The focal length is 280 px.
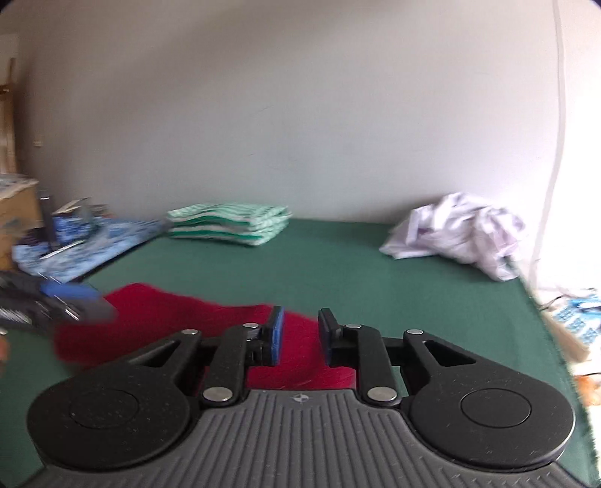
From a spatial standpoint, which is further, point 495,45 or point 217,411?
point 495,45

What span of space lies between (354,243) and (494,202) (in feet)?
1.163

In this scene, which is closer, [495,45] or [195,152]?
[495,45]

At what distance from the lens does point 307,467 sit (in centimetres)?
3.8

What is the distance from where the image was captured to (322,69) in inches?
21.58

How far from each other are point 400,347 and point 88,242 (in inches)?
34.02

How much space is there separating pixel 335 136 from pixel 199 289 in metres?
0.439

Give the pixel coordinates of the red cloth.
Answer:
(169,319)

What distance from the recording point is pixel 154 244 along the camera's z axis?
582 millimetres

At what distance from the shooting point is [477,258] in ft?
1.374

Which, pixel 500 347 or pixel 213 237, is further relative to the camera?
pixel 213 237

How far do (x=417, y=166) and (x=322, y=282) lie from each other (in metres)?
0.360

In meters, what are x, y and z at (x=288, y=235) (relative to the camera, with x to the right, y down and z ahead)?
(-0.028, -0.020, 0.591)

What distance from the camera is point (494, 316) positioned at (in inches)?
11.85

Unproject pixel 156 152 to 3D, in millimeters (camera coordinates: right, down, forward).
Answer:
(-457, -293, 769)

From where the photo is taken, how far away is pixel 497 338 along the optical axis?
0.263 metres

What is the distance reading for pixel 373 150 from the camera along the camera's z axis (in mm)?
591

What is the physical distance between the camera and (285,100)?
60.3 centimetres
